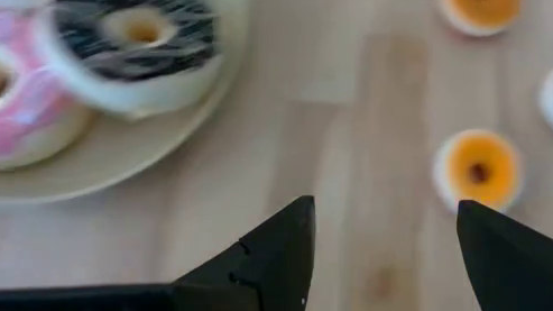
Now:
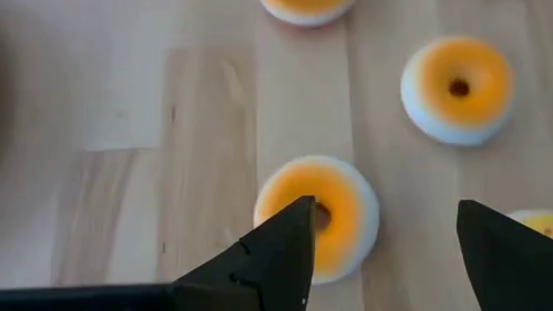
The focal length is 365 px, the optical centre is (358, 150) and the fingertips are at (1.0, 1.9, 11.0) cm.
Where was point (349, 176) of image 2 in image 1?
[509, 147]
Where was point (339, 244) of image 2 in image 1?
[502, 192]
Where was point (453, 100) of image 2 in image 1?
out of view
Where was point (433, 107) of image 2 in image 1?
out of view
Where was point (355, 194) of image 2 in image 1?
[512, 160]
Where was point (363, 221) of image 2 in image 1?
[518, 180]
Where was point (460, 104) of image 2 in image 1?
out of view
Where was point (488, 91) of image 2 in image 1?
out of view
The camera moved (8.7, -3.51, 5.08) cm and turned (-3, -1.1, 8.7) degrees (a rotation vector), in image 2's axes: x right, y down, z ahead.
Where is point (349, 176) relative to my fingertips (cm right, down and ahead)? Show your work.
Match in image 1: (509, 147)
Lens distortion: small
Corrected for the turn = (509, 147) rotated by (3, 1.1, -8.7) degrees = (514, 104)
Parallax in x = 514 − 349 = 165 px
Pixels from centre = 514 − 358 = 156 px
Depth = (focal length × move right − pixels from centre × move ahead) / parallax = (365 × 8.7 − 156 × 5.08) / 165 = (3175.5 − 792.48) / 165 = 2383.02 / 165 = 14.4 cm
Right of the camera = (x − centre x) × depth / focal length = (349 − 358) × 14.4 / 365 = -0.4 cm
Down from the camera = (y − centre y) × depth / focal length = (176 − 150) × 14.4 / 365 = 1.0 cm
From the fingertips = (right, down, depth) − fingertips = (-0.4, 1.0, 14.4) − (1.0, 1.9, 11.0) = (-1.4, -0.9, 3.4) cm
Between the fingers? no
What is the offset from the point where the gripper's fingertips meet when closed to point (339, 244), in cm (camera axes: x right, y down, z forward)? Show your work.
Match in image 1: (502, 192)
Lens distortion: small
Corrected for the turn = (502, 192) rotated by (3, 1.1, -8.7) degrees = (513, 150)
Parallax in x = 513 − 339 = 174 px
Pixels from centre = 513 − 358 = 155 px
Depth = (focal length × move right − pixels from centre × move ahead) / parallax = (365 × 8.7 − 155 × 5.08) / 174 = (3175.5 − 787.4) / 174 = 2388.1 / 174 = 13.7 cm
Right of the camera = (x − centre x) × depth / focal length = (339 − 358) × 13.7 / 365 = -0.7 cm
Down from the camera = (y − centre y) × depth / focal length = (244 − 150) × 13.7 / 365 = 3.5 cm
From the fingertips = (right, down, depth) − fingertips = (-0.7, 3.5, 13.7) − (1.0, 1.9, 11.0) = (-1.7, 1.6, 2.7) cm
Between the fingers? no
